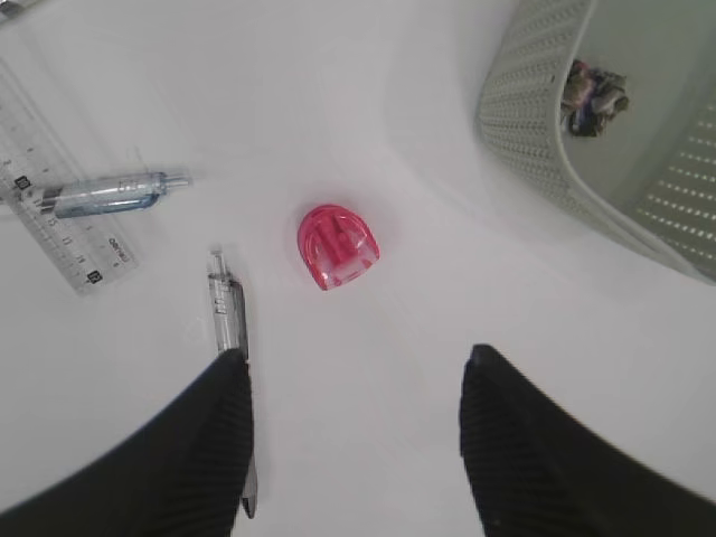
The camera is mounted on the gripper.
Question: Measured from the camera, is the sharpener at (x=337, y=245) farther than the basket at (x=527, y=124)?
Answer: Yep

Question: Measured from the camera, is the point at (x=213, y=68) farther than the point at (x=699, y=149)?
Answer: Nope

Question: Measured from the camera, is the point at (x=484, y=380) farther than the point at (x=445, y=35)?
Answer: Nope

Question: Determine whether the point at (x=492, y=241) is positioned at a distance of less than 16 centimeters from the camera.
Answer: Nope

Question: Depth of the point at (x=297, y=462) from the viewer in cm?
Answer: About 31.3 centimeters from the camera.

Question: The point at (x=336, y=113) — depth in cm?
Answer: The camera is 27.9 centimeters from the point at (x=336, y=113).

